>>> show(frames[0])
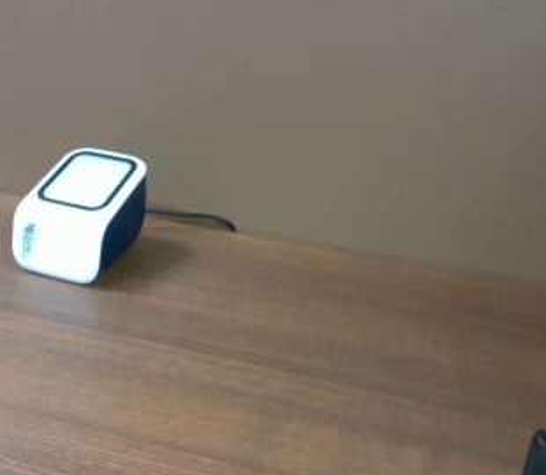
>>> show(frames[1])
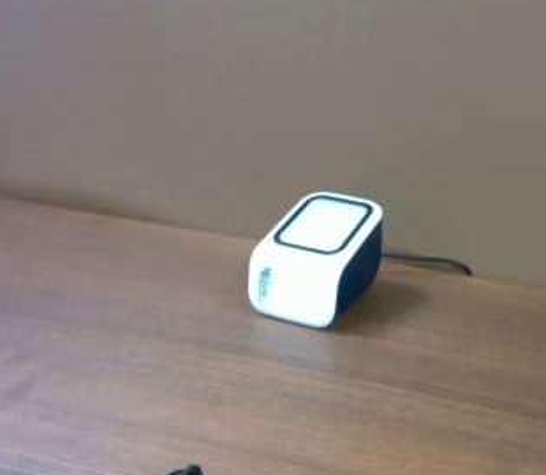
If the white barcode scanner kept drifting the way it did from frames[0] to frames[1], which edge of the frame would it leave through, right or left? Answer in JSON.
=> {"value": "right"}
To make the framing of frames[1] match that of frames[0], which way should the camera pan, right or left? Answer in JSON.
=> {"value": "right"}
